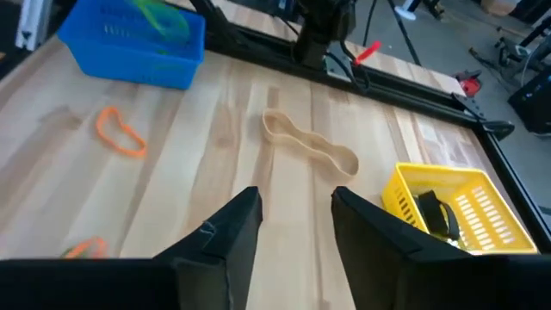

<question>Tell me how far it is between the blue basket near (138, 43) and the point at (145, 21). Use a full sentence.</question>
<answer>From the blue basket near (138, 43) to the point at (145, 21) it is 1.3 in.</answer>
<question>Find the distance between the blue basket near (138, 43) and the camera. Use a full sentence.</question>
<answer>The camera is separated from the blue basket near (138, 43) by 16.2 in.</answer>
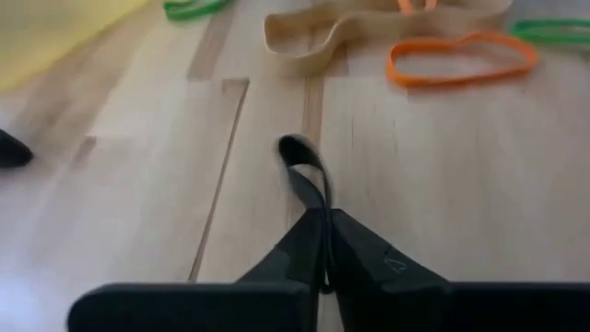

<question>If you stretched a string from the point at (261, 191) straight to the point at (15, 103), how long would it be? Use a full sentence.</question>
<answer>The 3D distance between the point at (261, 191) and the point at (15, 103) comes to 7.2 in.</answer>
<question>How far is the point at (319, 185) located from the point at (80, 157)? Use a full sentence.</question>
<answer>The point at (319, 185) and the point at (80, 157) are 5.1 in apart.</answer>
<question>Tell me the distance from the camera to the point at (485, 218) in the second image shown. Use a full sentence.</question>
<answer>The camera's distance to the point at (485, 218) in the second image shown comes out to 4.5 in.</answer>
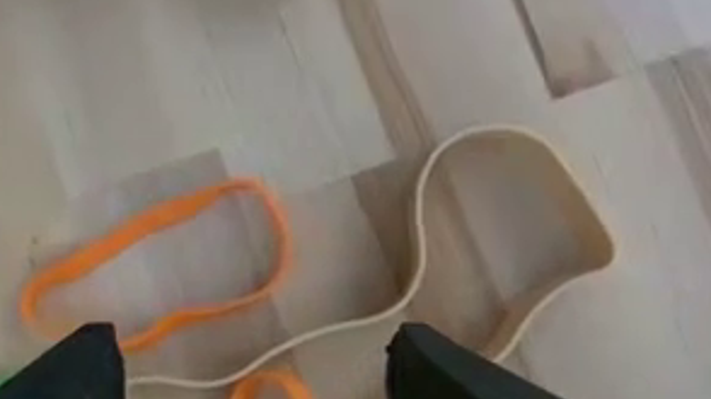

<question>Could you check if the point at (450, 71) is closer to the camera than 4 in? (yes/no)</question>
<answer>no</answer>
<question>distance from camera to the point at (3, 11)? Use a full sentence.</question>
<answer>The estimated depth of the point at (3, 11) from the camera is 8.3 in.</answer>
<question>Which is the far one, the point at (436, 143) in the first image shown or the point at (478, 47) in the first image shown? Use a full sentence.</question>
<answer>Of the point at (436, 143) in the first image shown and the point at (478, 47) in the first image shown, the more remote from the camera is the point at (478, 47) in the first image shown.</answer>
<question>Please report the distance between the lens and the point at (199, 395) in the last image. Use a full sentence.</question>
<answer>In camera coordinates, the point at (199, 395) in the last image has a depth of 8.1 in.</answer>
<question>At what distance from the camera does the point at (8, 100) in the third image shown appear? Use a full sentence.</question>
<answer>Looking through the camera, the point at (8, 100) in the third image shown is about 8.2 in away.</answer>
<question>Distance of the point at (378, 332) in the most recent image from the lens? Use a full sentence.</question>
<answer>The estimated depth of the point at (378, 332) in the most recent image from the camera is 8.3 in.</answer>
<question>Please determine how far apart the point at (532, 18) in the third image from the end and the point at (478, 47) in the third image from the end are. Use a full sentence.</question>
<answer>The distance from the point at (532, 18) in the third image from the end to the point at (478, 47) in the third image from the end is 52.3 in.</answer>
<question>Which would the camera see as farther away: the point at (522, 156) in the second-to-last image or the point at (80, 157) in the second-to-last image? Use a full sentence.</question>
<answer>Between the point at (522, 156) in the second-to-last image and the point at (80, 157) in the second-to-last image, the object deeper in the scene is the point at (80, 157) in the second-to-last image.</answer>
